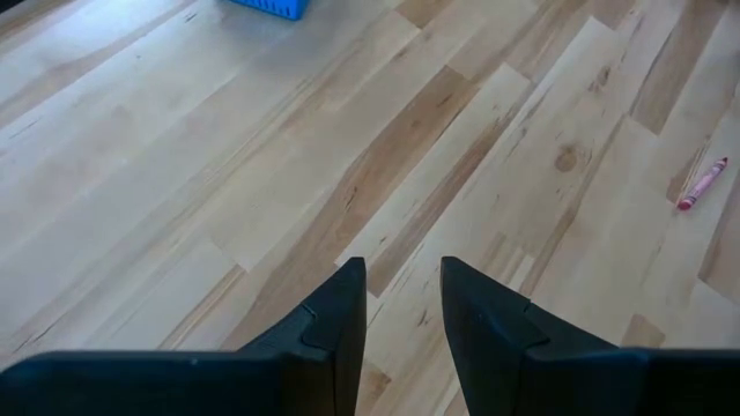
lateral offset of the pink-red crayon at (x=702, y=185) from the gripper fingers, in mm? Right 325mm
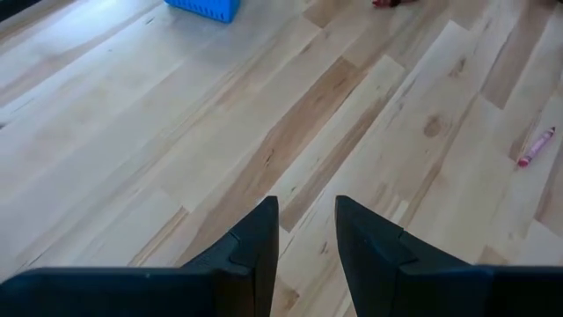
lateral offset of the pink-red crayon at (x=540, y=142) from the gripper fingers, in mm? Right 338mm
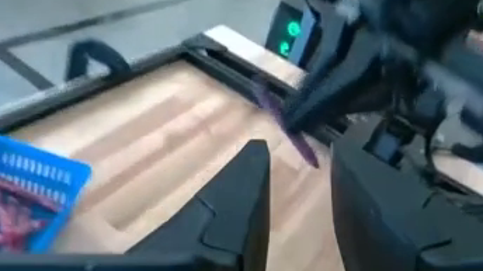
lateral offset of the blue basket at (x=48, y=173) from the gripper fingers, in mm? Left 221mm
